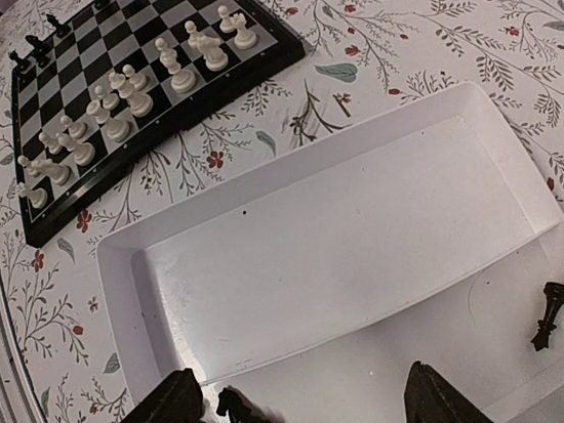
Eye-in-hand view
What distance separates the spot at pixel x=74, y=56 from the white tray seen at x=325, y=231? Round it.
roughly 33 cm
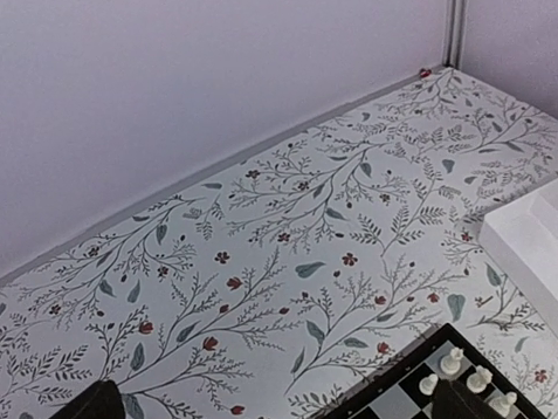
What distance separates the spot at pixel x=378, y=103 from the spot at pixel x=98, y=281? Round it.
roughly 51 cm
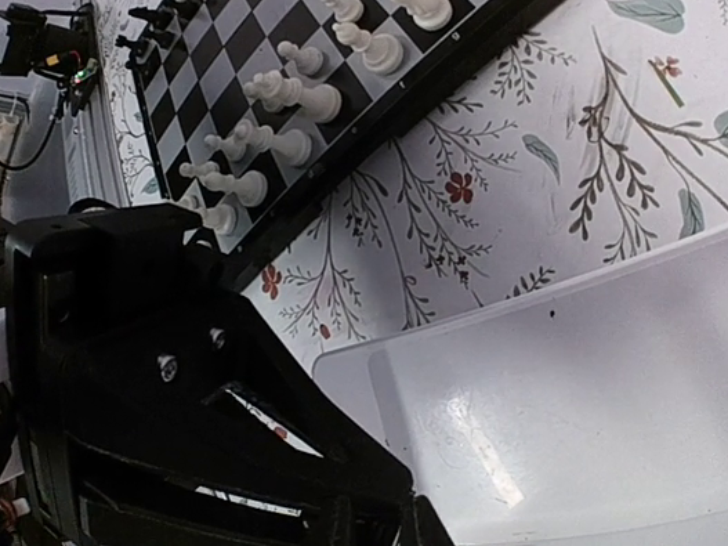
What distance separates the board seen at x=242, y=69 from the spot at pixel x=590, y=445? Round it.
roughly 27 cm
